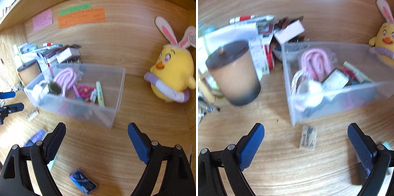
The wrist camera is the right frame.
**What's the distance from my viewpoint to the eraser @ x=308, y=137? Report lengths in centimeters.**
~16 centimeters

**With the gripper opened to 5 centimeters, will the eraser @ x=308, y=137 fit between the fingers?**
Yes

